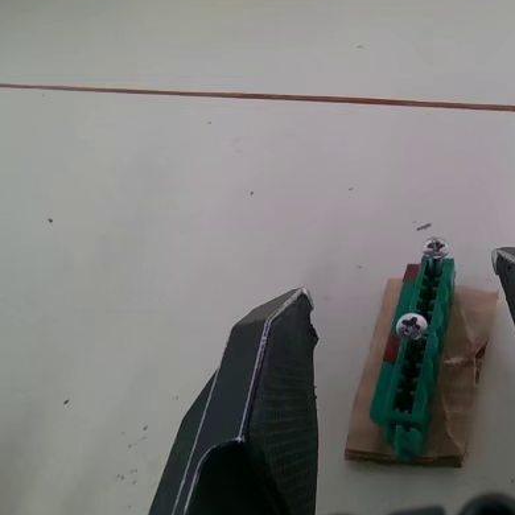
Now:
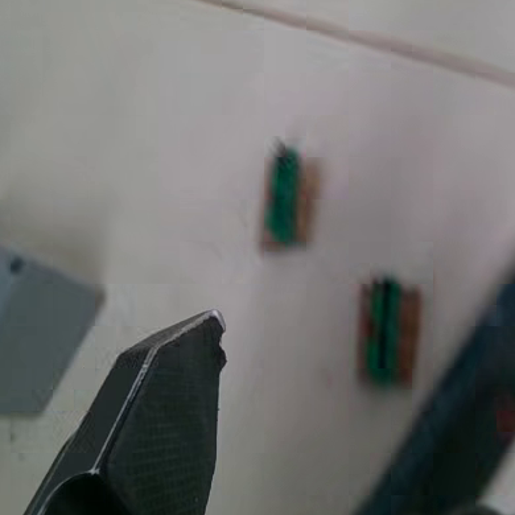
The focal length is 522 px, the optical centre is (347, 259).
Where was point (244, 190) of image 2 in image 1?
hidden
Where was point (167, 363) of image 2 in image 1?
on the gripper
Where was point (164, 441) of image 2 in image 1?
on the gripper
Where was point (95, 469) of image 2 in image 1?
on the gripper
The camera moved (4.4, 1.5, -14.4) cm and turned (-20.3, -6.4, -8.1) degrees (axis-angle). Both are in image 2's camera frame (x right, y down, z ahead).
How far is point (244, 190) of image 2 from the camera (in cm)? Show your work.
Same point in image 1: hidden, so can't triangulate
Depth by eye ~ 25.1 cm
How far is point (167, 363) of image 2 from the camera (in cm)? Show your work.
Same point in image 1: it moves with the camera, so can't triangulate
Depth by eye ~ 8.1 cm
